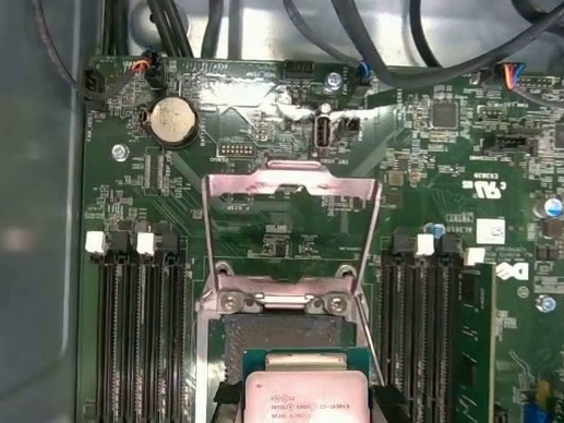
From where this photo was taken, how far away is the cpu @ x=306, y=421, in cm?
About 14 cm.
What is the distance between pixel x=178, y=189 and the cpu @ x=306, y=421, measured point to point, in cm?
Looks like 11 cm.
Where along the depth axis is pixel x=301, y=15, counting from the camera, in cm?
I'd say 22 cm.
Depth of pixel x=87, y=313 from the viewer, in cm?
The camera is 19 cm from pixel x=87, y=313.
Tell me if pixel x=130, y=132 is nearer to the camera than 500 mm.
Yes
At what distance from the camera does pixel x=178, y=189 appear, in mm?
Estimated at 195 mm.
